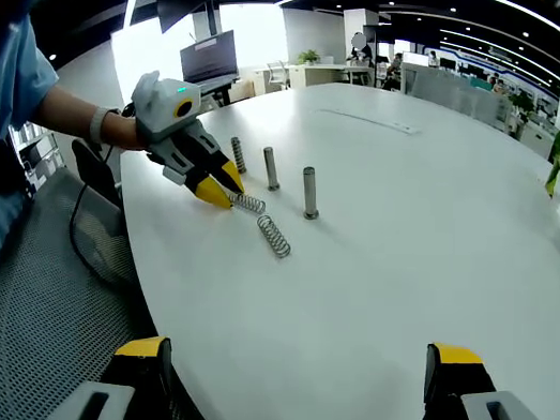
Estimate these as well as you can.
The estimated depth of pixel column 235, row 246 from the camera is 0.232 m.
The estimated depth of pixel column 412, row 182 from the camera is 0.289 m.
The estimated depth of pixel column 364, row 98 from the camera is 0.768 m.
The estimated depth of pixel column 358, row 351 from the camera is 0.133 m.
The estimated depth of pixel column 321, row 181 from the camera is 0.310 m.
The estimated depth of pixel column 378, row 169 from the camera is 0.323 m.
